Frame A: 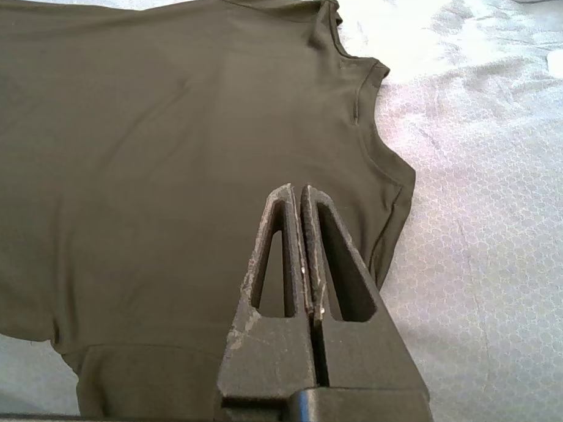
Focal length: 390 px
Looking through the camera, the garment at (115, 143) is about 32 cm away.
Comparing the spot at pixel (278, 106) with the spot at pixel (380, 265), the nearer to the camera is the spot at pixel (380, 265).
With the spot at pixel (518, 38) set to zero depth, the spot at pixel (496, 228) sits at -23 cm.
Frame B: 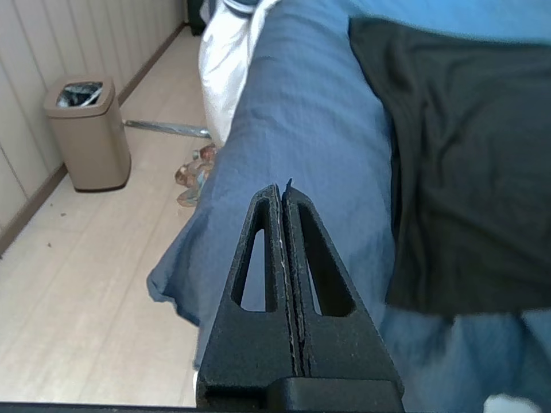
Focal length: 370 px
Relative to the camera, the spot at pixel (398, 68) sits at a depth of 45 cm.
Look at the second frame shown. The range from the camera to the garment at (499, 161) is 35 cm.
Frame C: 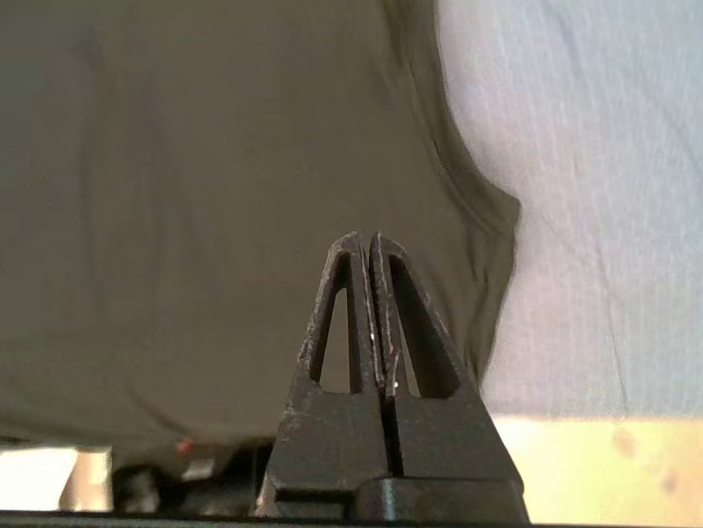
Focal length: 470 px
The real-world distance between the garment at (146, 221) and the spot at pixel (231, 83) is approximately 9 cm.
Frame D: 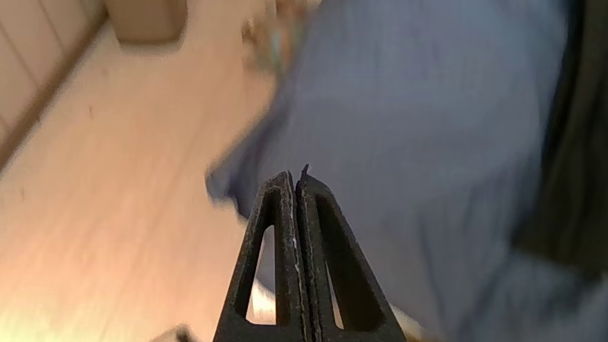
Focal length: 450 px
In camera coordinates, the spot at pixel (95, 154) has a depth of 101 cm.
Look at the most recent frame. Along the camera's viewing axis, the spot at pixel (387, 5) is 34 cm out.
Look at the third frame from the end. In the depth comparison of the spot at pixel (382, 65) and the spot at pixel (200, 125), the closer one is the spot at pixel (382, 65).
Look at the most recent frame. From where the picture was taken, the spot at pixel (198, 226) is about 94 cm away.
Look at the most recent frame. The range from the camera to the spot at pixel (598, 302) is 32 cm.
